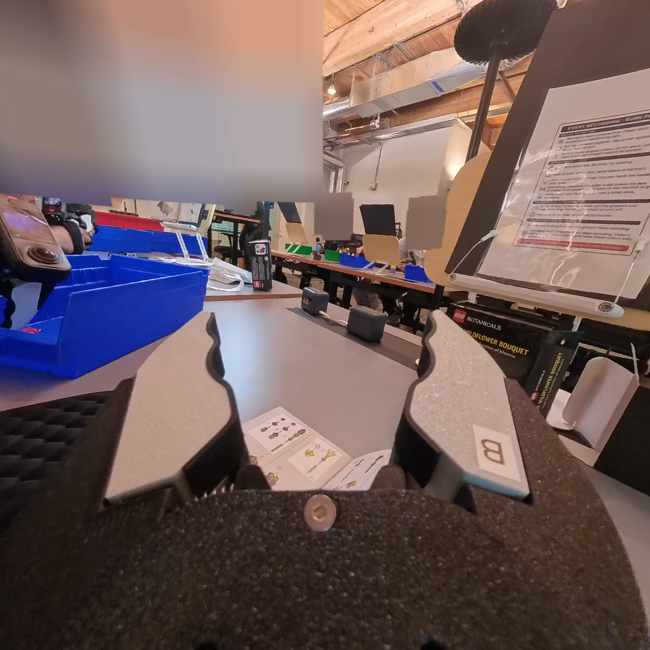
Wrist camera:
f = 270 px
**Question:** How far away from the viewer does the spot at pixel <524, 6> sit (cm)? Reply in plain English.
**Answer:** From the viewpoint of this photo, the spot at pixel <524, 6> is 112 centimetres away.

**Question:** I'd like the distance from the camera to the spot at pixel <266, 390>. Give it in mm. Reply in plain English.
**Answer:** The spot at pixel <266, 390> lies at roughly 342 millimetres from the camera.

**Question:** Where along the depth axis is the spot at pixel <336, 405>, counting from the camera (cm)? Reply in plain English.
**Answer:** The camera is separated from the spot at pixel <336, 405> by 33 centimetres.

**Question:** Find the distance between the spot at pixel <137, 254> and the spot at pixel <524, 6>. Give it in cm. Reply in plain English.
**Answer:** Going straight from the spot at pixel <137, 254> to the spot at pixel <524, 6> covers 195 centimetres.

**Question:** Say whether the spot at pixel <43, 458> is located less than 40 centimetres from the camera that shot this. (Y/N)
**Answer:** Y

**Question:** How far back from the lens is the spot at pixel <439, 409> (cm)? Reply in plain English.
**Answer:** From the viewpoint of this photo, the spot at pixel <439, 409> is 7 centimetres away.

